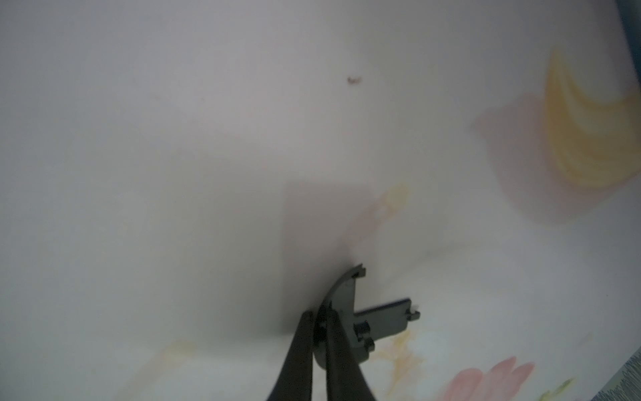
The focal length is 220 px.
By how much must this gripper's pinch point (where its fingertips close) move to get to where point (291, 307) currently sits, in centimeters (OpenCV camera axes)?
(-1.1, -0.7, -0.2)

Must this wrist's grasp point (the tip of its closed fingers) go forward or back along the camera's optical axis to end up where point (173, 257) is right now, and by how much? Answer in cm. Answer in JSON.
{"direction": "back", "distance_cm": 2.3}

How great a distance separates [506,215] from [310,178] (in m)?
0.106

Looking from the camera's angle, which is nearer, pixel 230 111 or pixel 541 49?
pixel 230 111

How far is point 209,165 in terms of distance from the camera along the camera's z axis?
66mm

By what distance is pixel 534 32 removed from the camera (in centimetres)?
8.3

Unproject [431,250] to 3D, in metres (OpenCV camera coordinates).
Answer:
(0.054, 0.024, 0.106)

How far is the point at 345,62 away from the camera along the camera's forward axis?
2.65 inches

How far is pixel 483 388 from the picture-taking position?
0.179 meters

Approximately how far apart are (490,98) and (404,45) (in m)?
0.044

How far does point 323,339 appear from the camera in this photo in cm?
9.5

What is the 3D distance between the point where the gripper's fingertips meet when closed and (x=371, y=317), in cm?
2.8

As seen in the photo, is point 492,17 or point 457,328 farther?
point 457,328

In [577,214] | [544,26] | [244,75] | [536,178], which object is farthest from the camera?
[577,214]

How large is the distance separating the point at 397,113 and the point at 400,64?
14 mm

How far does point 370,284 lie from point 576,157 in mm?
123

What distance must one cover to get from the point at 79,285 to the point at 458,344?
0.624ft

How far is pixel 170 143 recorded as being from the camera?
6.1 centimetres

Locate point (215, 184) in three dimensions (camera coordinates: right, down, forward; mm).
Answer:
(-31, -3, 68)

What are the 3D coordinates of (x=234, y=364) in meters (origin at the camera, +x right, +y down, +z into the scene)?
(-0.035, 0.066, 0.094)

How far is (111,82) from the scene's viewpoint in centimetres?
5.4

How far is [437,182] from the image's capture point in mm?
93

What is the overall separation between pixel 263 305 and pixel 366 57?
0.090m

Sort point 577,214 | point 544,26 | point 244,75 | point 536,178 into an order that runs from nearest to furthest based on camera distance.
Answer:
point 244,75 → point 544,26 → point 536,178 → point 577,214

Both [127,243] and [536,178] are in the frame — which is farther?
[536,178]

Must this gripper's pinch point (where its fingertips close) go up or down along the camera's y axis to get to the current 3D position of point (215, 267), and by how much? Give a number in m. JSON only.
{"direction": "up", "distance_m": 0.028}

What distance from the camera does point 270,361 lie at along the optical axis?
100mm
